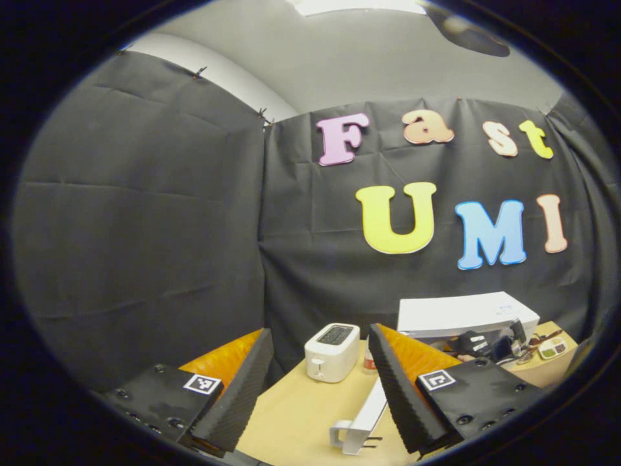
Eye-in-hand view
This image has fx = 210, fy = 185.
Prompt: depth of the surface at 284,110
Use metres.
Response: 2.136 metres.

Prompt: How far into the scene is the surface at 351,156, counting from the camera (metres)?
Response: 0.957 metres.

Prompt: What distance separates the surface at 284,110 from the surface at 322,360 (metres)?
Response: 2.730 metres.

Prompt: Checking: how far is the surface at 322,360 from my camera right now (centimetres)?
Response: 51.2 centimetres.

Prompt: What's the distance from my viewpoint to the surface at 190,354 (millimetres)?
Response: 560 millimetres.

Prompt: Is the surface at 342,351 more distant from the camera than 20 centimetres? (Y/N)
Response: Y.

